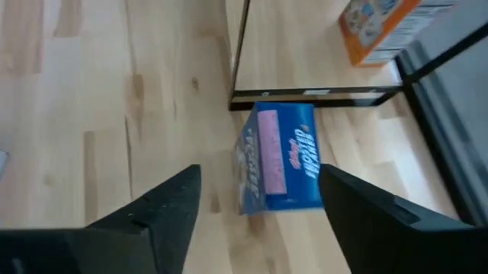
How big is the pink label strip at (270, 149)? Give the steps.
Actual span ≈ 5.5 cm
Edge pixels: (266, 110), (276, 193)
Apparent span = √((276 - 266)² + (193 - 110)²) = 84 px
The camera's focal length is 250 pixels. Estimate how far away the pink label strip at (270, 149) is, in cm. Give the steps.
Distance from the camera = focal length · actual span / apparent span = 250 · 5.5 / 84 = 16.4 cm
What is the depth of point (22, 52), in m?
0.289
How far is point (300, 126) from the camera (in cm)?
16.6
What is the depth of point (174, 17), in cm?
33.4
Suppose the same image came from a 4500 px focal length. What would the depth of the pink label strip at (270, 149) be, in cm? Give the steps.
Distance from the camera = focal length · actual span / apparent span = 4500 · 5.5 / 84 = 294.6 cm
